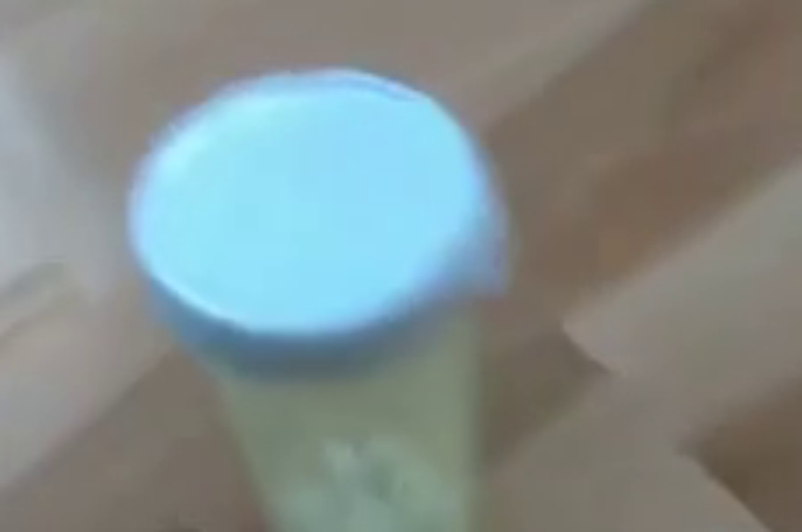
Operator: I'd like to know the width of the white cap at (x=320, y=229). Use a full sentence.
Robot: The estimated width of the white cap at (x=320, y=229) is 26 millimetres.
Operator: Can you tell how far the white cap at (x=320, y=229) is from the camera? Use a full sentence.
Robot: The white cap at (x=320, y=229) appears at a camera distance of 83 millimetres.
